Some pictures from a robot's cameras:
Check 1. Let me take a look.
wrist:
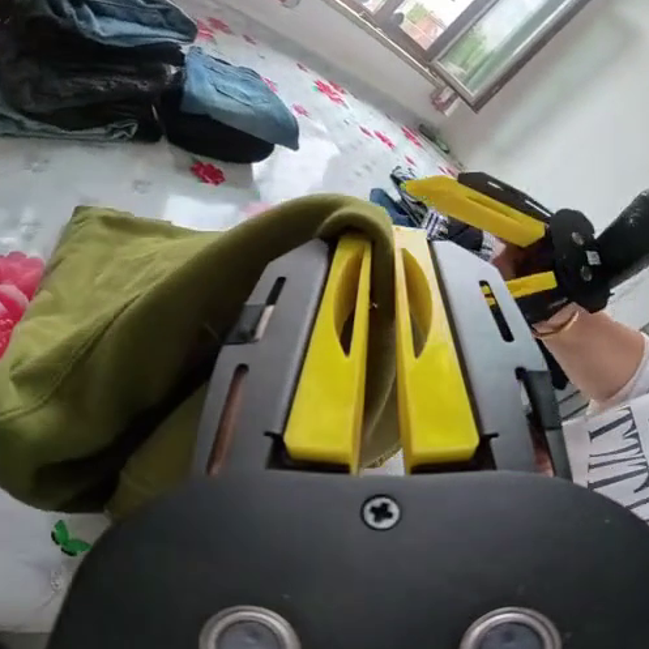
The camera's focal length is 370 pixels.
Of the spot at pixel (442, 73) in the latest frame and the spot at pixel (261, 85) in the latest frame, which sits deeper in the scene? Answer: the spot at pixel (442, 73) in the latest frame
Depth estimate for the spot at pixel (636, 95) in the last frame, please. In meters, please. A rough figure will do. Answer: 1.7 meters
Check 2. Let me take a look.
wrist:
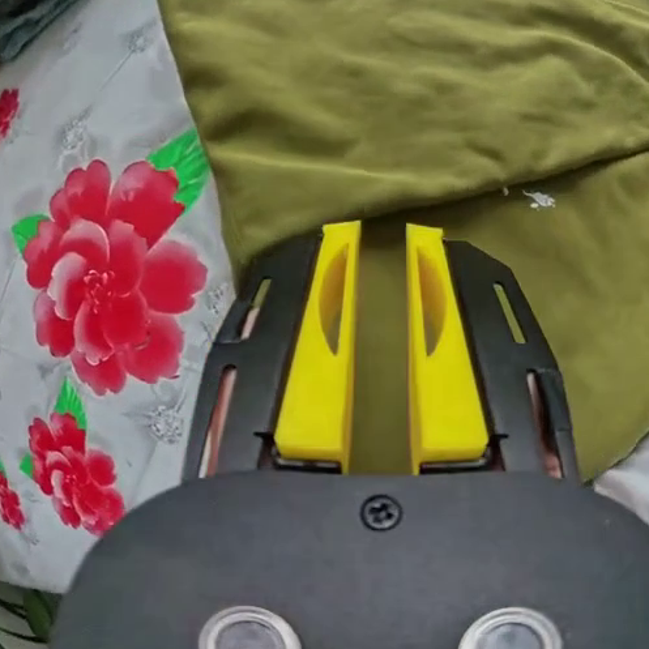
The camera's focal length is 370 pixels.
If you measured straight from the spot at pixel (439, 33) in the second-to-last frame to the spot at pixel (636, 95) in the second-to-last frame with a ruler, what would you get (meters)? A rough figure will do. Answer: 1.9 meters
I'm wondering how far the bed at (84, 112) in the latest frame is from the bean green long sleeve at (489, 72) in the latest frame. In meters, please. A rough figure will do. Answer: 0.5 meters
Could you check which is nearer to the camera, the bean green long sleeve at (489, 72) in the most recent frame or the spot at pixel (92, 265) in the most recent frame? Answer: the bean green long sleeve at (489, 72) in the most recent frame
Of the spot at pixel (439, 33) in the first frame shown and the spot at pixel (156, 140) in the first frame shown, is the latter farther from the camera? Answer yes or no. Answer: no
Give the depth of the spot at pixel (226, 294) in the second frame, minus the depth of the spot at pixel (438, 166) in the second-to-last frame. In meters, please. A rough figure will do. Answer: -2.1 meters
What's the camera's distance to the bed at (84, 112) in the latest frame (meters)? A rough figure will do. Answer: 0.4 meters
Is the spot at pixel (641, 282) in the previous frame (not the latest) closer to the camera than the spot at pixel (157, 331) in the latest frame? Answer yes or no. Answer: no
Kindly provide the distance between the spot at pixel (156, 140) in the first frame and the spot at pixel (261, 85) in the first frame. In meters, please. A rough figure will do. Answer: 0.4 meters
